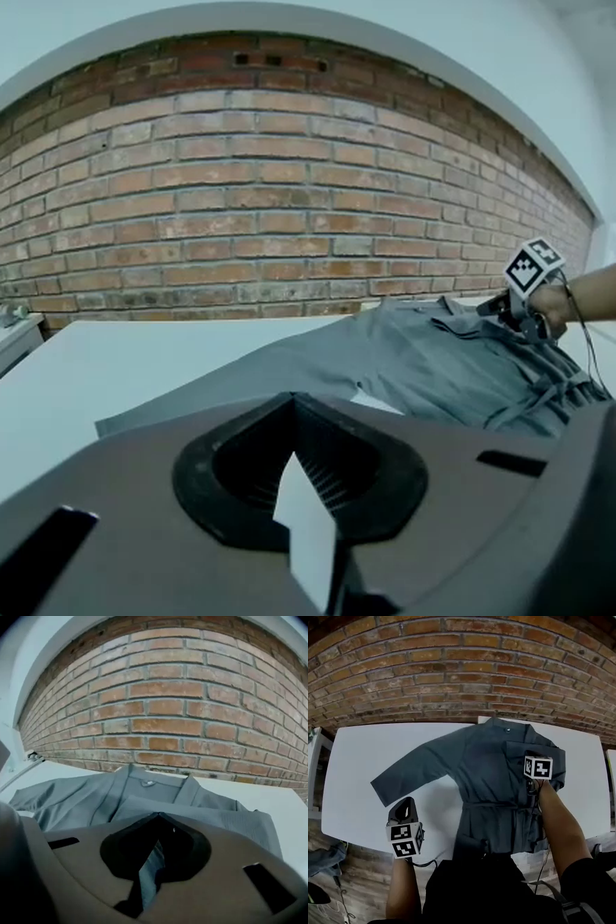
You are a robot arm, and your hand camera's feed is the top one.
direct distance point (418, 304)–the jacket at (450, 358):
26.2 cm.
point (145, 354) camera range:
31.9 cm.
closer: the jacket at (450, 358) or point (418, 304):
The jacket at (450, 358).
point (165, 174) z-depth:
35.3 cm.
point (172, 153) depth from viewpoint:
33.7 cm.
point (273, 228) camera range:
46.5 cm.
